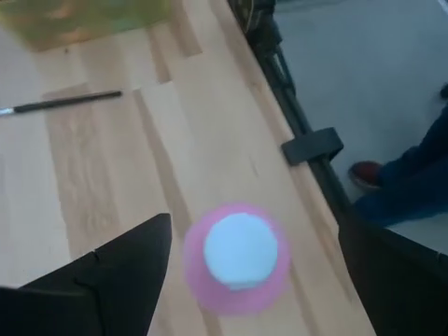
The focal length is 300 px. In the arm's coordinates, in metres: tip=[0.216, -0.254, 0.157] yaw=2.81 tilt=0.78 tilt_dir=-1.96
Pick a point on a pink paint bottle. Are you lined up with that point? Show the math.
Pink paint bottle: pixel (239, 252)
Going straight down, the gripper lands at: (261, 225)
Error right in the picture ≈ -0.008 m
Error up in the picture ≈ -0.009 m
Picture right, in the arm's axes = (cos(yaw), sin(yaw)) = (cos(2.81), sin(2.81)) = (-0.946, 0.326)
Picture up, in the arm's axes = (-sin(yaw), cos(yaw)) = (-0.326, -0.946)
Move = error right * picture right + error up * picture up = -0.008 * (-0.946, 0.326) + (-0.009) * (-0.326, -0.946) = (0.011, 0.006) m
New position = tip + move = (0.216, -0.254) + (0.011, 0.006) = (0.227, -0.248) m
Distance to move = sqrt(0.011^2 + 0.006^2) = 0.013 m
Lined up (within 0.02 m)? 0.013 < 0.02, so yes
